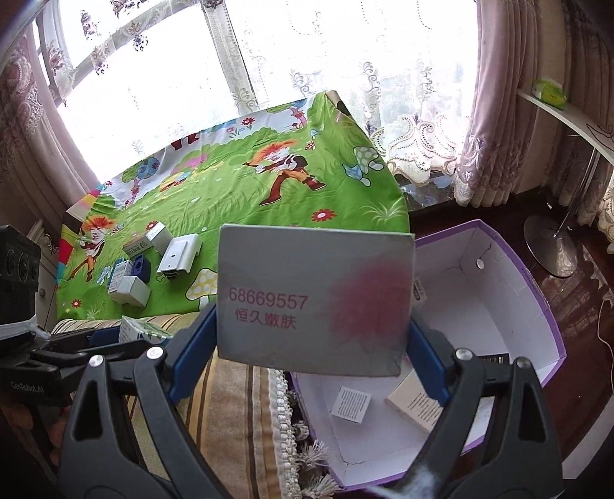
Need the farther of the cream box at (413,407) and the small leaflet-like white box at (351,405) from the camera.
My answer is the small leaflet-like white box.

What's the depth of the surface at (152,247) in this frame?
40.3 cm.

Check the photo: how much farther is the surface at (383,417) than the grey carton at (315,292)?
Depth difference is 11.8 cm.

